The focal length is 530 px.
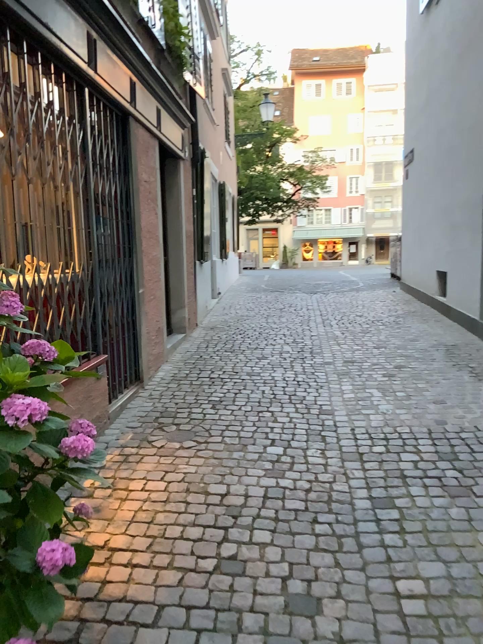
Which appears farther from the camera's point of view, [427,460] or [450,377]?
[450,377]

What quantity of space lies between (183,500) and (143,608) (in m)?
0.73

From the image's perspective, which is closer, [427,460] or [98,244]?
[427,460]

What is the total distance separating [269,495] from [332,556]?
1.72 ft

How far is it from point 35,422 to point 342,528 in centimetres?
148

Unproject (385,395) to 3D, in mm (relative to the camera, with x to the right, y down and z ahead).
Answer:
(1087, 603, 4023)

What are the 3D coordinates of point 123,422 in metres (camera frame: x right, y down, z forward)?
(-0.77, 0.71, 3.52)

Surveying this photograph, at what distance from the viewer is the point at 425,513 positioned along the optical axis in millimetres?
2395

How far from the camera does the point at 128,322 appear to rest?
4.13 m

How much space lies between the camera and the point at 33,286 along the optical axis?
2.65 meters

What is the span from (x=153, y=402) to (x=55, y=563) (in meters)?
2.80

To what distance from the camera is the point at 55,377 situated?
59.3 inches

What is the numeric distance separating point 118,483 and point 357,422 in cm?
161

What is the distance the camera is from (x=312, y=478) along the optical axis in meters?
2.77

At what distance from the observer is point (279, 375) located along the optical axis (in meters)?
4.70

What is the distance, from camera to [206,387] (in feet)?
14.3

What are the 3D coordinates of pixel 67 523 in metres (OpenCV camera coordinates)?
(-0.50, 0.60, 1.54)

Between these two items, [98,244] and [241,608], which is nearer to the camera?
[241,608]

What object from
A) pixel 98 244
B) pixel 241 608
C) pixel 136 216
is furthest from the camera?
pixel 136 216

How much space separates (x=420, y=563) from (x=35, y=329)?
2035 millimetres

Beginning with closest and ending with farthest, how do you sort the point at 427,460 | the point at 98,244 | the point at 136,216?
the point at 427,460 < the point at 98,244 < the point at 136,216

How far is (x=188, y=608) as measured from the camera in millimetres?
1818

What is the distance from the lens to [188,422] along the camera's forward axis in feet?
11.7
